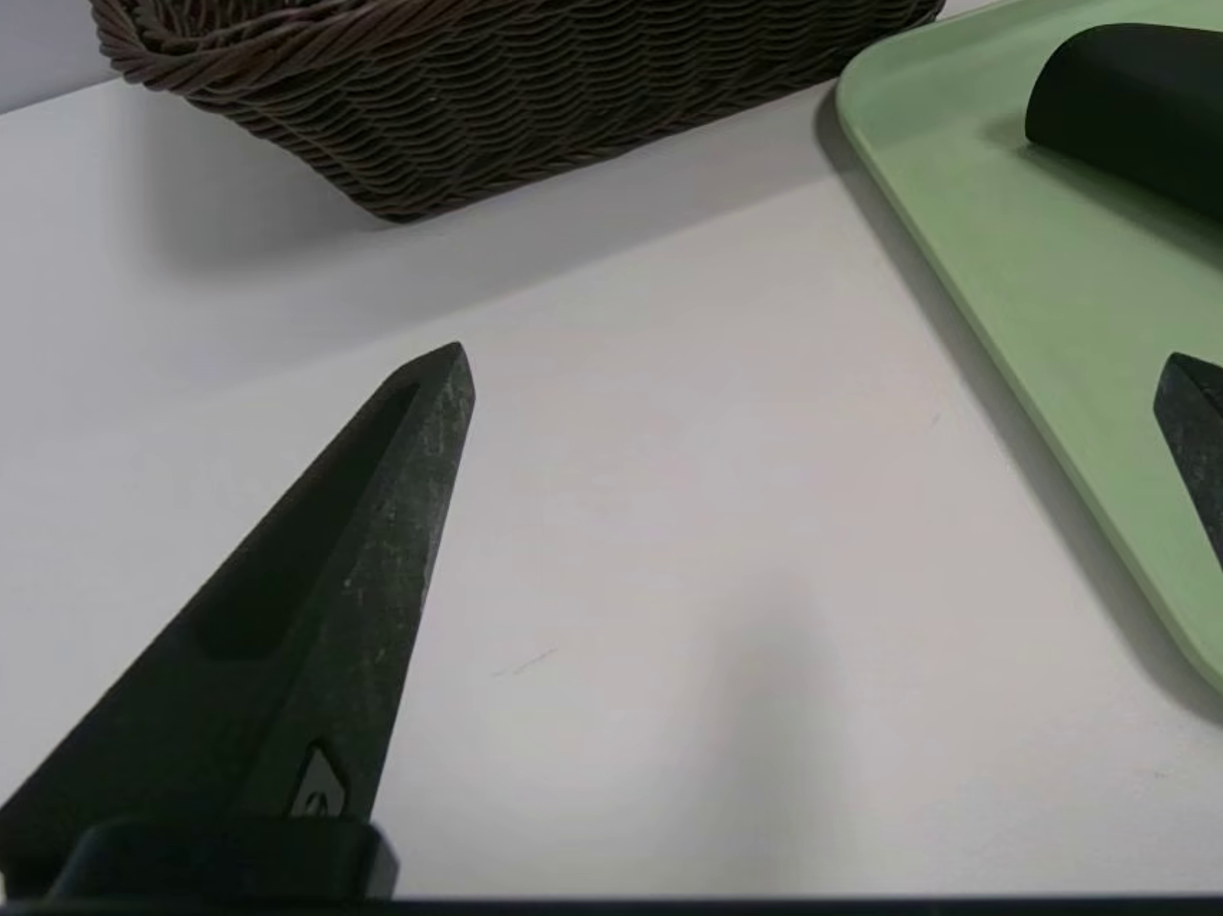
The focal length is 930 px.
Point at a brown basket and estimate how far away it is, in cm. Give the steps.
Location: (512, 43)
Edges: (102, 53), (856, 53)
Size in pixels = 856 - 102 = 754 px
Actual size ~ 23.8 cm
Distance from the camera = focal length * actual size / size in pixels = 930 * 23.8 / 754 = 29.4 cm
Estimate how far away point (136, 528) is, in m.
0.279
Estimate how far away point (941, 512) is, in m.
0.250
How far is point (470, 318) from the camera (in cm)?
31.0
